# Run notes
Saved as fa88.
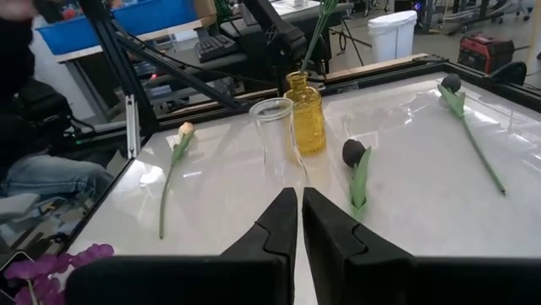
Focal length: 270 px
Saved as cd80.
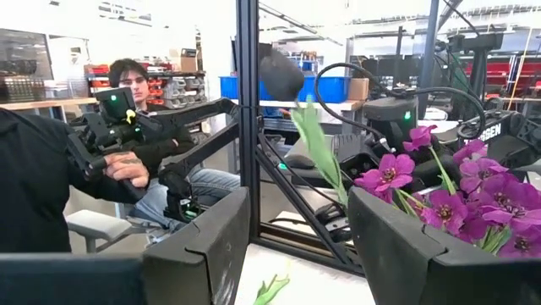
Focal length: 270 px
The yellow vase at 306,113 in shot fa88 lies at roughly 17 inches from the camera.
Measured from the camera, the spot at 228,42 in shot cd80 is 139 inches away.
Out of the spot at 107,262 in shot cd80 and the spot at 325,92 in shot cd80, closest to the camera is the spot at 107,262 in shot cd80.
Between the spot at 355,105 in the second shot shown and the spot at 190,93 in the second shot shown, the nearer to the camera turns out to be the spot at 355,105 in the second shot shown.
